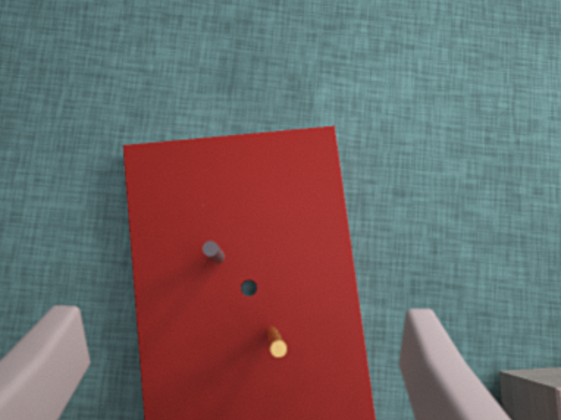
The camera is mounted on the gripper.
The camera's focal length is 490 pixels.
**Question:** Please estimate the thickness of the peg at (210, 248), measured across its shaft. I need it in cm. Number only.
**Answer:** 0.5

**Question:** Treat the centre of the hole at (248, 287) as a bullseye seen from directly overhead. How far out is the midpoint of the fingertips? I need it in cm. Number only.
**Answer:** 1.3

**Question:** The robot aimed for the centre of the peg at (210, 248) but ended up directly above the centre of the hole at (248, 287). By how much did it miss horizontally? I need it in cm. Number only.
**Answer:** 1.8

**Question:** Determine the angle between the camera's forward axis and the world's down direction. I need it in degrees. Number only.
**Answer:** 11

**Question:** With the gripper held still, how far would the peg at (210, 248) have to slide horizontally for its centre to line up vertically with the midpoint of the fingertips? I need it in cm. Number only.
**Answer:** 2.9

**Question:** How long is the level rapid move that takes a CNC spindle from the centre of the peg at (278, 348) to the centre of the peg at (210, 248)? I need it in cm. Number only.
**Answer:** 3.8

